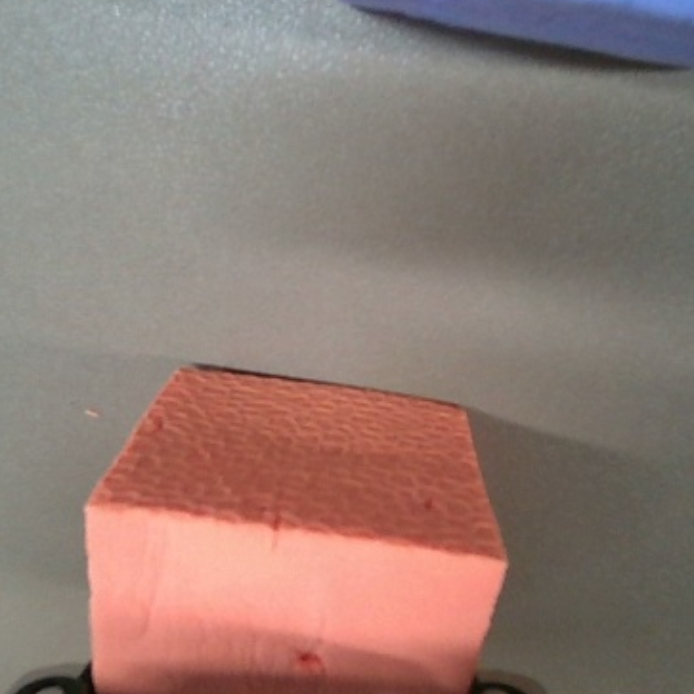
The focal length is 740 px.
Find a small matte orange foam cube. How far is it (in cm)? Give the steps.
Position in the image: (297, 553)
Edges: (92, 599), (496, 599)
Apparent span = 496 − 92 = 404 px
Actual span ≈ 5.9 cm
Distance = focal length × actual span ÷ apparent span = 740 × 5.9 ÷ 404 = 10.8 cm
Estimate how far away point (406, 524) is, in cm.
11.0
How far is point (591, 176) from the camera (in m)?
0.13
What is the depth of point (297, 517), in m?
0.11
